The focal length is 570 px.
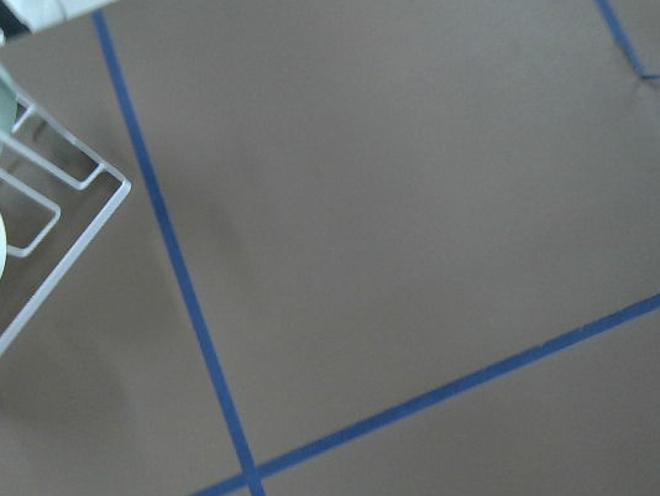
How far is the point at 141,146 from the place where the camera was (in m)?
0.463

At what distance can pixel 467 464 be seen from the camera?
408mm

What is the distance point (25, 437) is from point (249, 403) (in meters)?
0.166

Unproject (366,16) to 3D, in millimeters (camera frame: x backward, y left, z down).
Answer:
(-486, -30, -192)

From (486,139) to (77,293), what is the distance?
13.41 inches

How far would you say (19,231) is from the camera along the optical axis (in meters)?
0.447

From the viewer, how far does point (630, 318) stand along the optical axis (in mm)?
429

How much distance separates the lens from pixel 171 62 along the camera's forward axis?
0.479m

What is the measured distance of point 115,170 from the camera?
45.4cm

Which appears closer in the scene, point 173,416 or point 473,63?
point 173,416

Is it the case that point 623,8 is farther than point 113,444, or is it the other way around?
point 623,8

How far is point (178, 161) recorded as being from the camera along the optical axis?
460 mm

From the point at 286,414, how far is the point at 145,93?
28.1cm

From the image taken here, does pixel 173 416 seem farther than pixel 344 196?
No

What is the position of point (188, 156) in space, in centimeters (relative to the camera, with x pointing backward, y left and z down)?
(-46.0, 11.3, -7.3)

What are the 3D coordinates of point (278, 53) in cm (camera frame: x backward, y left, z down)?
(-47.9, 4.2, -16.0)

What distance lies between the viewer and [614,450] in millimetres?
409

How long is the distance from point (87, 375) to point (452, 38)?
39.3cm

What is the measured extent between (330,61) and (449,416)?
0.295 metres

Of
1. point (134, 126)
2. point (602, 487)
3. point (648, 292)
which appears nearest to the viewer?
point (602, 487)

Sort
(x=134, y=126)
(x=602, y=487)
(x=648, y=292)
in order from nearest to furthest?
(x=602, y=487), (x=648, y=292), (x=134, y=126)

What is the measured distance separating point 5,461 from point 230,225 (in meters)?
0.239

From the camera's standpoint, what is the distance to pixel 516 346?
1.397 feet
